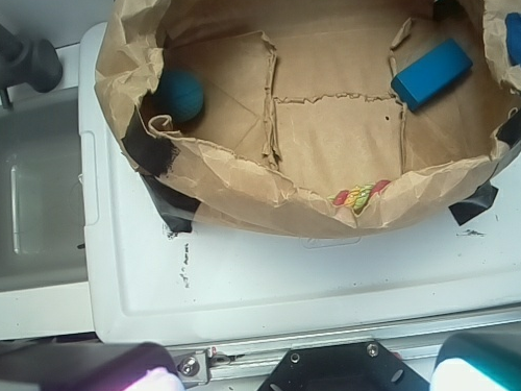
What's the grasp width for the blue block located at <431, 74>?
1.3 inches
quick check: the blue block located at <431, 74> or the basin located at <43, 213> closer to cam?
the blue block
